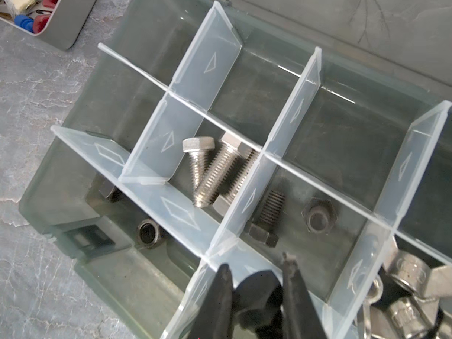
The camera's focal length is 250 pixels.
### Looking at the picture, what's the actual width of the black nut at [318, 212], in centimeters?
2.1 centimetres

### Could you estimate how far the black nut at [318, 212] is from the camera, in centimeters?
17.0 centimetres

